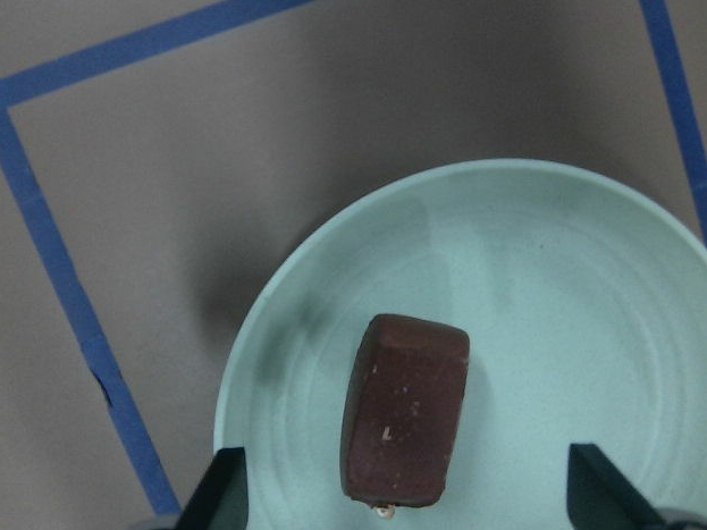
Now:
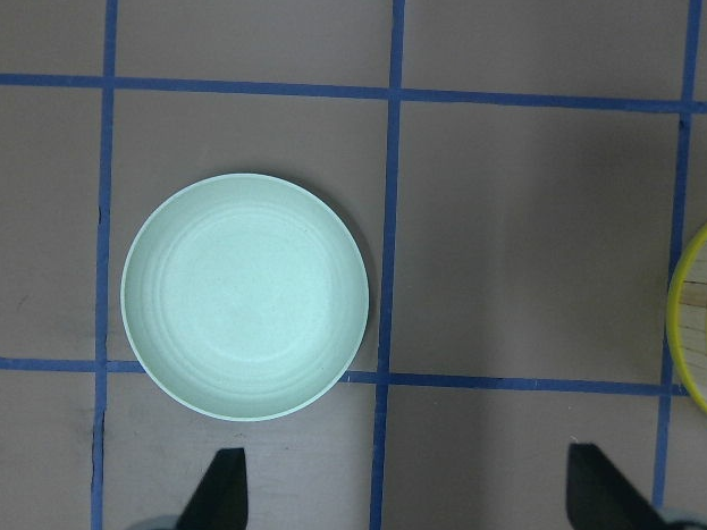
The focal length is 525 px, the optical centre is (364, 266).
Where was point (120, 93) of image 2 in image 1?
[21, 112]
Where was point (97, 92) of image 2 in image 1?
out of view
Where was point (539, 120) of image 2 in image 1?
out of view
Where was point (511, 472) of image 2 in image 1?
out of view
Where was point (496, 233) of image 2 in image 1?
out of view
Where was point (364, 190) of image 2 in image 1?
[628, 113]
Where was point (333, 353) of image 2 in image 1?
[688, 462]
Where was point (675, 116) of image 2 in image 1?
out of view
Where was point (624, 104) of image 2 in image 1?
out of view
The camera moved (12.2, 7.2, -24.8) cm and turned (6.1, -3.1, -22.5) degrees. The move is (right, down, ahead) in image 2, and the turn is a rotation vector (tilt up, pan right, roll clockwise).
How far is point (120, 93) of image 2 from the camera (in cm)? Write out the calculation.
Match in image 1: (21, 112)
Lens distortion: small
Without the rotation = (21, 112) rotated by (-6.1, 3.1, 22.5) degrees = (139, 68)
Disparity in y = 68 − 93 = -25 px
Pixels from centre = 68 − 266 = -198 px
Depth = (focal length × move down − pixels from centre × move ahead) ÷ disparity = (525 × 7.2 − (-198) × (-24.8)) ÷ (-25) = (3780 − 4910.4) ÷ (-25) = -1130.4 ÷ (-25) = 45.2 cm
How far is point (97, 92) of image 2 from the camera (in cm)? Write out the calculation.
Match in image 1: out of view, so can't triangulate
Depth ≈ 44.6 cm
